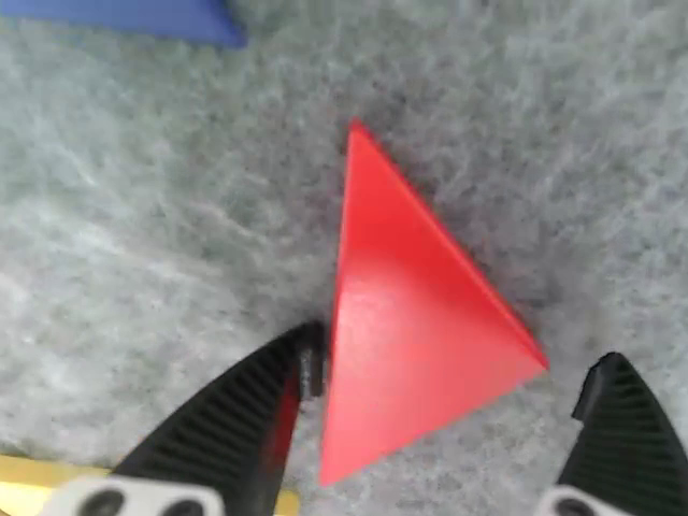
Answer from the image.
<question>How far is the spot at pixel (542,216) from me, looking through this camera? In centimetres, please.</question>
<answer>roughly 10.1 centimetres</answer>
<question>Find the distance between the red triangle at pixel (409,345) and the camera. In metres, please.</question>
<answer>roughly 0.109 metres</answer>
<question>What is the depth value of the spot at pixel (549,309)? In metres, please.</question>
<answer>roughly 0.111 metres</answer>
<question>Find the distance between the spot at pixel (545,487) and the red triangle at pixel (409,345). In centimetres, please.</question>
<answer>roughly 7.0 centimetres</answer>
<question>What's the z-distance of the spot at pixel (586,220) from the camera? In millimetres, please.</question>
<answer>roughly 101 millimetres</answer>
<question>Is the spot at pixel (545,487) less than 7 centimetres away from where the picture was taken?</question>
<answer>no</answer>
